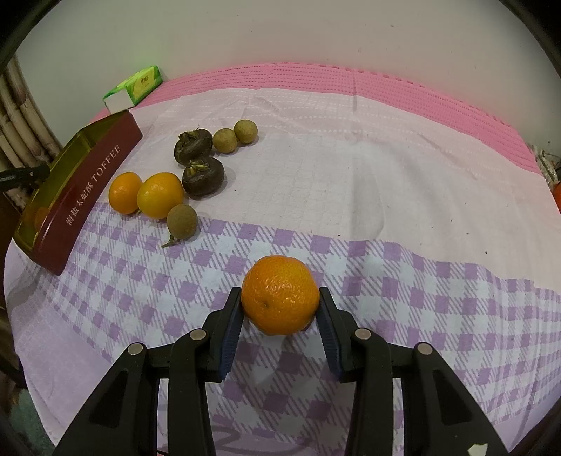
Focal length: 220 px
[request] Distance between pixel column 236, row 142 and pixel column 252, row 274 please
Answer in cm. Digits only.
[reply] 14.5
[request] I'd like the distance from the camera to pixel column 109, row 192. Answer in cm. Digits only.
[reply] 15.0
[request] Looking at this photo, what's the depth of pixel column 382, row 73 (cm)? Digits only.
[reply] 30.0
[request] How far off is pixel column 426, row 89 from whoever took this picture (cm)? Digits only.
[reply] 27.7
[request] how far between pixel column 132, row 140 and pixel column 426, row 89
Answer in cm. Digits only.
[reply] 53.0
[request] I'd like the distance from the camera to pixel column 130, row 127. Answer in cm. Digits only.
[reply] 21.8
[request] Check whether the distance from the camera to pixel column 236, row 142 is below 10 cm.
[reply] no
